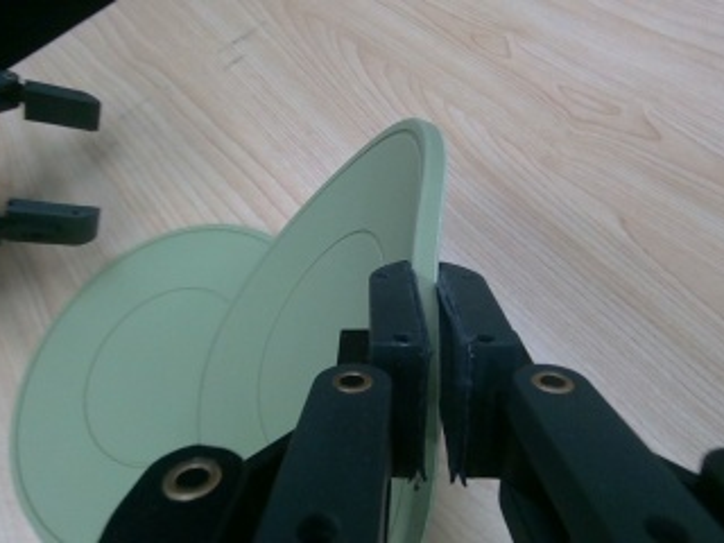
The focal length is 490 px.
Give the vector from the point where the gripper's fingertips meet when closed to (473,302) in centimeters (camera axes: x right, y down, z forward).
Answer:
(0.8, -0.1, -2.3)

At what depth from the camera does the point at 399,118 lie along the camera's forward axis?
0.927ft

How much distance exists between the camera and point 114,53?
1.275ft

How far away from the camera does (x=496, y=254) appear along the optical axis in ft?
0.744

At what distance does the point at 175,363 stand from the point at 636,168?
0.238 m

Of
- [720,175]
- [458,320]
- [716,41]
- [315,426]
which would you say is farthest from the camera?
[716,41]

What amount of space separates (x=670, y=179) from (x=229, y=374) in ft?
0.726

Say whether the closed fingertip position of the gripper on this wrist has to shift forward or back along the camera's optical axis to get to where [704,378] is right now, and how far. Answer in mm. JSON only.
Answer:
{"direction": "forward", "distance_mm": 69}

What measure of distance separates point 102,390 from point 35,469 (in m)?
0.042

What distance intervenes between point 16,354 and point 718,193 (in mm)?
357

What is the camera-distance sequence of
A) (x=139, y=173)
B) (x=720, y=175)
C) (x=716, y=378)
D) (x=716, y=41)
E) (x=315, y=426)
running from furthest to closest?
(x=139, y=173), (x=716, y=41), (x=720, y=175), (x=716, y=378), (x=315, y=426)

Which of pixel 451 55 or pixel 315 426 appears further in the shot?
pixel 451 55

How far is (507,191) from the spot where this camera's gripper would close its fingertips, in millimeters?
150

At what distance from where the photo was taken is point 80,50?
40.2cm

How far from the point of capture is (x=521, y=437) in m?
0.066

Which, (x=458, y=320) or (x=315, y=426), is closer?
(x=315, y=426)

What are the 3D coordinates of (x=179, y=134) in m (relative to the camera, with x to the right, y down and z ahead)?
(-0.118, -0.089, 0.322)

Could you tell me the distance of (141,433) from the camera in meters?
0.221

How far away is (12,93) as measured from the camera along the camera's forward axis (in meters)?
0.291

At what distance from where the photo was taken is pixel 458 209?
24.3 cm

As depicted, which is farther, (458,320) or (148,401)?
(148,401)

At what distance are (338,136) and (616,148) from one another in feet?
0.488

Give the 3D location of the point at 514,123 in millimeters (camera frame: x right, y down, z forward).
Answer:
(82, -80, 261)

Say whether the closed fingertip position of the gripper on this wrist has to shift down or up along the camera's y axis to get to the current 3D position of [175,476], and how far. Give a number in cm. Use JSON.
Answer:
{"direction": "down", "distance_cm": 1.7}

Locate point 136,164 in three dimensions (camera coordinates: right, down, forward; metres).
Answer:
(-0.144, -0.069, 0.319)

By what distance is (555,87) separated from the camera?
0.874 ft

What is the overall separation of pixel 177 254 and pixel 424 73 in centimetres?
17.7
